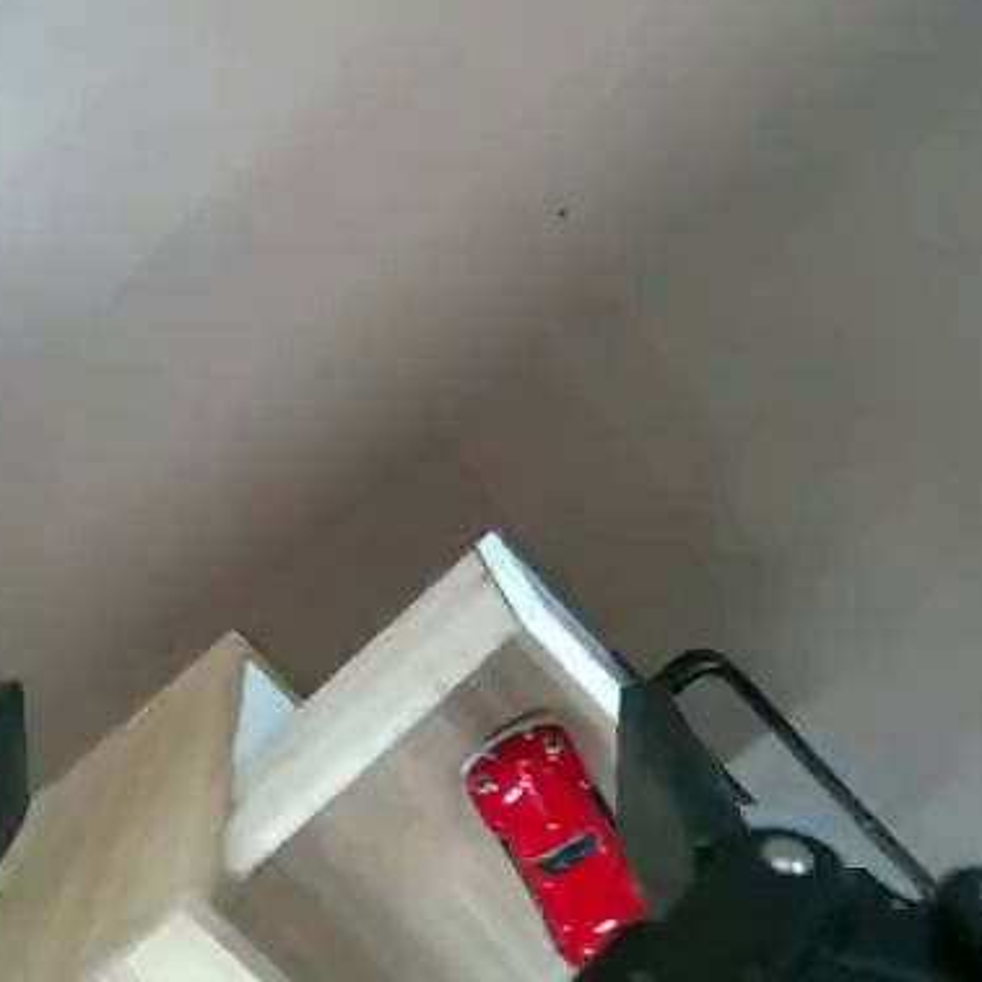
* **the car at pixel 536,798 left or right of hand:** right
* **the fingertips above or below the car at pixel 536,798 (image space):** above
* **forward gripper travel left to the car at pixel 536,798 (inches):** 8.4
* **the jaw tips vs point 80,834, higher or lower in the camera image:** higher
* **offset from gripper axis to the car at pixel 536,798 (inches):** 2.5 to the right; 5.5 down
